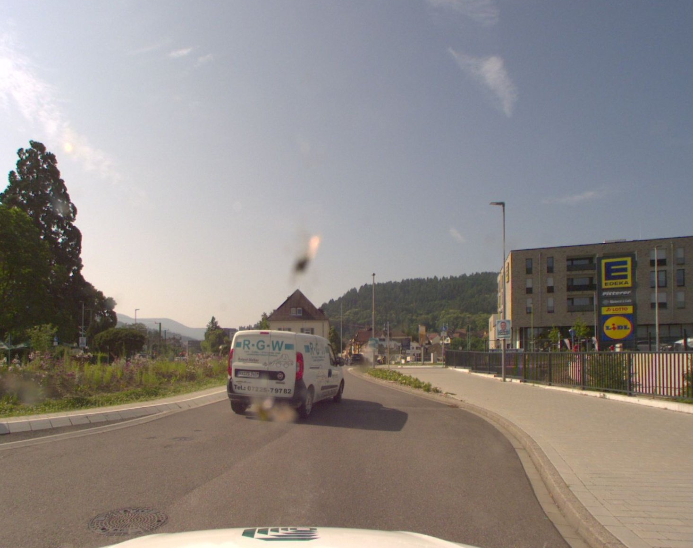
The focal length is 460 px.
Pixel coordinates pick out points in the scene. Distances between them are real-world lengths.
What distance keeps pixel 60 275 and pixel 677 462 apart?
52224 millimetres

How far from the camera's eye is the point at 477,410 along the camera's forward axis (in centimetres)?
1145

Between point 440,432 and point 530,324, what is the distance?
73.5 m

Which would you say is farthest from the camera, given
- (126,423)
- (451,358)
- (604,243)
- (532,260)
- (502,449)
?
(532,260)

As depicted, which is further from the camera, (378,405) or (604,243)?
(604,243)

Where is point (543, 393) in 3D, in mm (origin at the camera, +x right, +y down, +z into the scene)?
(5950, 3745, 14903)

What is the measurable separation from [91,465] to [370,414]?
20.6ft

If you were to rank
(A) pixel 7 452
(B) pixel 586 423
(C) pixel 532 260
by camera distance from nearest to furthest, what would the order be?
(A) pixel 7 452
(B) pixel 586 423
(C) pixel 532 260

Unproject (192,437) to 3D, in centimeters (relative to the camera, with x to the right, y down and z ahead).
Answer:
(-262, 271, 715)

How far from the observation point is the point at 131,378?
14164 mm

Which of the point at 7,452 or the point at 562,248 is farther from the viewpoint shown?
the point at 562,248

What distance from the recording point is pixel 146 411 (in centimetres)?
899

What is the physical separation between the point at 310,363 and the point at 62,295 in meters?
57.3

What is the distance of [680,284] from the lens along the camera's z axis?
242 feet

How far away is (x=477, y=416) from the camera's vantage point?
10468 millimetres

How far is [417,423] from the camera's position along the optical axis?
932 centimetres

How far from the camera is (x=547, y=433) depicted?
7911mm

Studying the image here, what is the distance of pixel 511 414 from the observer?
10.2m

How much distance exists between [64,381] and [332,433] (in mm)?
8561

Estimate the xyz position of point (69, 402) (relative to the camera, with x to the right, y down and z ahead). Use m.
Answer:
(-6.94, 3.09, 10.18)

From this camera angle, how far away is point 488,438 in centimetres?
805

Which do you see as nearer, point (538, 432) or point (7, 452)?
point (7, 452)

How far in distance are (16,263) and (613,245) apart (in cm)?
7877
